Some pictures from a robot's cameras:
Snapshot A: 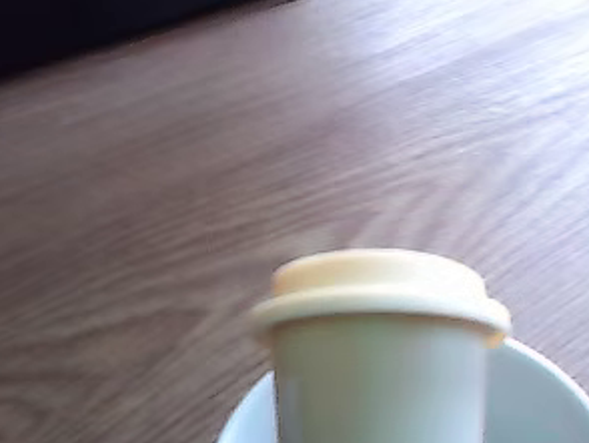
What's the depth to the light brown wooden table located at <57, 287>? 319 mm.
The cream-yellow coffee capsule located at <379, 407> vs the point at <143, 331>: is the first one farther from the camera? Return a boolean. False
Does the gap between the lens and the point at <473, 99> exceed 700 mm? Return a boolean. False
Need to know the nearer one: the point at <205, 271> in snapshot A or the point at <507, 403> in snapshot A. The point at <507, 403> in snapshot A.
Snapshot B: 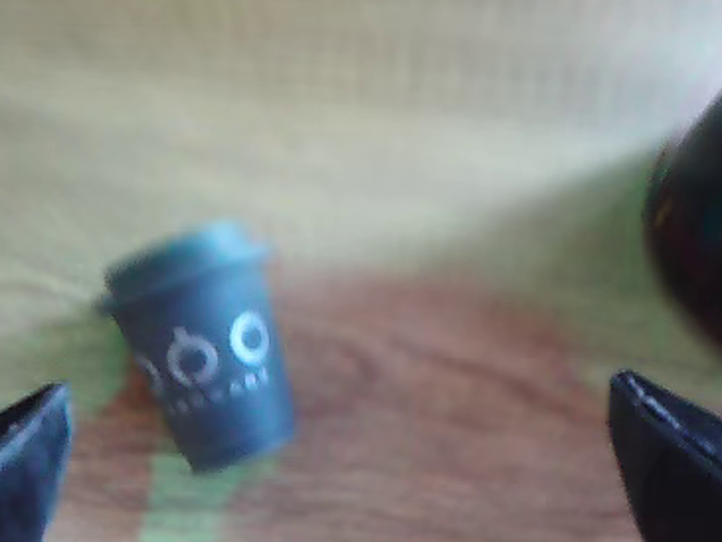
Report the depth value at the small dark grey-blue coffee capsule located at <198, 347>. 157 mm.
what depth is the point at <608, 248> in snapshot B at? 206 mm.
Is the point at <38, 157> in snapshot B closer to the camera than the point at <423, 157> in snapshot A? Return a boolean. True
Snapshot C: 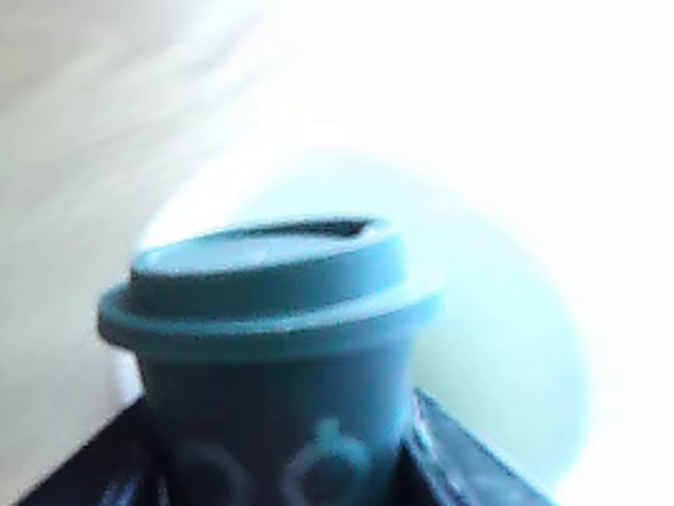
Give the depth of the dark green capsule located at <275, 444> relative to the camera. 107 mm.
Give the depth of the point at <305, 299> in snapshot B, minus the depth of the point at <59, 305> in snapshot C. -73 mm.
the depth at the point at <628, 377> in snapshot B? 132 mm.
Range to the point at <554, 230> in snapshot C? 321 mm.
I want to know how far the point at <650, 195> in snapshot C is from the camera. 338 mm.
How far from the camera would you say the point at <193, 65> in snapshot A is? 394 mm.
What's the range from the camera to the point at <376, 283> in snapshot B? 197 mm.
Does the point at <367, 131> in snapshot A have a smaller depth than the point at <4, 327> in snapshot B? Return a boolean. False
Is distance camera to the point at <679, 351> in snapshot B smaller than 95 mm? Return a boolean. False
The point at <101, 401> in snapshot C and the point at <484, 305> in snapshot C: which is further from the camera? The point at <101, 401> in snapshot C.
